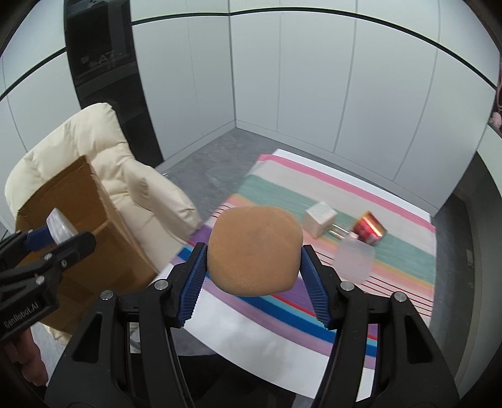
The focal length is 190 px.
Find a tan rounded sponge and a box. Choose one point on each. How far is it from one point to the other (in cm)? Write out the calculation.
Tan rounded sponge: pixel (255, 244), depth: about 11.2 cm
Box: pixel (119, 265), depth: about 24.3 cm
Difference in the image plane: about 23.0 cm
Depth difference = 24.3 - 11.2 = 13.1 cm
Distance = sqrt(difference in the image plane^2 + depth difference^2) = sqrt(23.0^2 + 13.1^2) = 26.5 cm
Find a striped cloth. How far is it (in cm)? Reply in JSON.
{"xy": [279, 182], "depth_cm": 50.0}
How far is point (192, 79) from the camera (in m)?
1.077
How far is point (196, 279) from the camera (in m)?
0.089
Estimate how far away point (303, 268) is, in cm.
10.6
